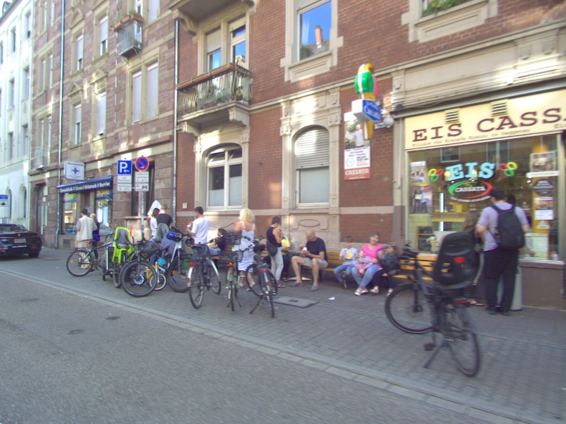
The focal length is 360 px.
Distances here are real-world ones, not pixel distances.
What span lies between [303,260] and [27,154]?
858 inches

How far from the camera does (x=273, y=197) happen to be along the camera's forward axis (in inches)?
376

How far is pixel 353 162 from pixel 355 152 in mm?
223

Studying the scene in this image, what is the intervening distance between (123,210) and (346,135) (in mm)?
9588

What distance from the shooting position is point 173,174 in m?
12.0

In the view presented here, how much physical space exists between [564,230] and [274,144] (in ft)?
20.1

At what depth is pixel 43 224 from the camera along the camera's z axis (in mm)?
19633

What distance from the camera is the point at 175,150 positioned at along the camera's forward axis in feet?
39.6

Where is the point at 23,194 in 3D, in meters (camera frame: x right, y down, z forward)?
(-16.67, -1.09, 22.15)

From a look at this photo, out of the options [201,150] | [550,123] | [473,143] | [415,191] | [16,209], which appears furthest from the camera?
[16,209]

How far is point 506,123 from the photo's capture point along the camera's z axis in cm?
650

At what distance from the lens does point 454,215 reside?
776 centimetres

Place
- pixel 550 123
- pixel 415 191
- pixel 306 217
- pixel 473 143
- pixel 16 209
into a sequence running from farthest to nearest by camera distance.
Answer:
pixel 16 209 > pixel 306 217 > pixel 415 191 > pixel 473 143 > pixel 550 123

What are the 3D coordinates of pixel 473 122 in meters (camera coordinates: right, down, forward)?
(3.40, -1.55, 6.80)

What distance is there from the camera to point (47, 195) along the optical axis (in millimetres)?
18719

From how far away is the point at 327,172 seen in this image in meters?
8.98

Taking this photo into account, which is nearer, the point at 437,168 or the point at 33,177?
the point at 437,168

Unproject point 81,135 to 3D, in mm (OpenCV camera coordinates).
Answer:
(-9671, -3578, 16742)

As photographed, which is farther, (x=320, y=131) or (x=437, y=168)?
(x=320, y=131)

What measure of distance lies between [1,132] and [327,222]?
27445 mm

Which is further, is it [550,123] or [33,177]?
[33,177]

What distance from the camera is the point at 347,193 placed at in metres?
8.29

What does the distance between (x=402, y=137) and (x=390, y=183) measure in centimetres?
92
